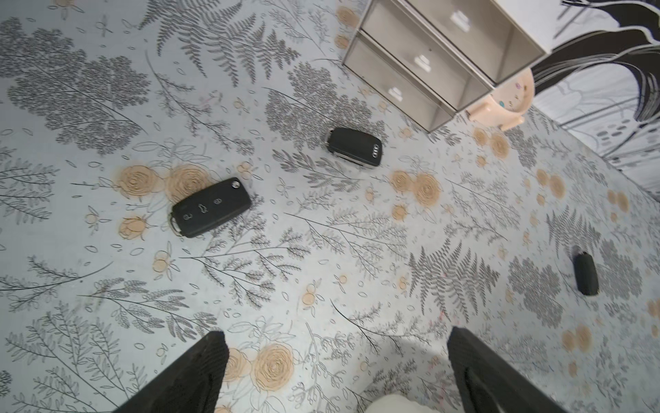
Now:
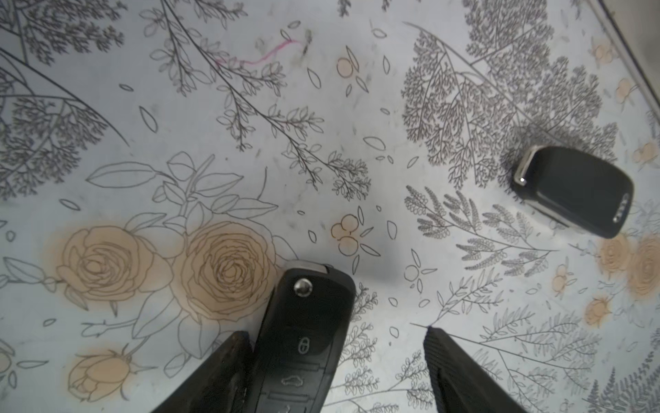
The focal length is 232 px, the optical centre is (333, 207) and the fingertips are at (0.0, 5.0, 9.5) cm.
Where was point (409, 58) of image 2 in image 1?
[266, 99]
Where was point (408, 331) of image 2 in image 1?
[283, 216]
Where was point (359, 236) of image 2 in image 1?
[251, 171]
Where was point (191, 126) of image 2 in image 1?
[173, 128]
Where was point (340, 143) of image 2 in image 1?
[238, 132]
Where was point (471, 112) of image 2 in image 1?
[300, 118]
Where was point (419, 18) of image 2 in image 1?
[269, 85]
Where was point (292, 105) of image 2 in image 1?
[215, 119]
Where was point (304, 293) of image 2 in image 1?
[236, 186]
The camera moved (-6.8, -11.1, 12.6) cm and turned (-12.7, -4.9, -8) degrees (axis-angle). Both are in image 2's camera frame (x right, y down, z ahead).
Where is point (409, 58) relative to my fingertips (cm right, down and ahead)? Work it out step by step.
Same point in image 1: (266, 99)
Lens distortion: small
Without the rotation = (266, 99) rotated by (12.7, 4.9, 8) degrees = (300, 23)
Parallax in x = 300 - 409 = -109 px
Pixels from centre = 300 - 333 = -33 px
Depth = (focal length · move right - pixels from centre · move ahead) / parallax = (232 · (-6.8) - (-33) · 12.6) / (-109) = (-1577.6 - (-415.8)) / (-109) = -1161.8 / (-109) = 10.7 cm
Right of the camera ≈ 3.5 cm
Down from the camera ≈ -6.5 cm
From the fingertips = (right, down, depth) - fingertips = (3.5, -6.5, 10.7) - (0.0, 5.0, 9.5) = (3.5, -11.5, 1.2) cm
Is that point where the fingertips would close? no
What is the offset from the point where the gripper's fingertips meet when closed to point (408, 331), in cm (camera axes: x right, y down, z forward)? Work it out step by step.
Same point in image 1: (283, 216)
Lens distortion: small
Without the rotation = (283, 216) rotated by (12.7, 4.9, 8) degrees = (306, 159)
Parallax in y = 159 - 331 = -172 px
Pixels from centre = 159 - 207 = -48 px
Depth = (focal length · move down - pixels from centre · move ahead) / parallax = (232 · (-11.1) - (-48) · 12.6) / (-172) = (-2575.2 - (-604.8)) / (-172) = -1970.4 / (-172) = 11.5 cm
Right of the camera ≈ 3.7 cm
Down from the camera ≈ 5.7 cm
From the fingertips = (right, down, depth) - fingertips = (3.7, 5.7, 11.5) - (0.0, 5.0, 9.5) = (3.7, 0.7, 2.0) cm
Is that point where the fingertips would close? maybe
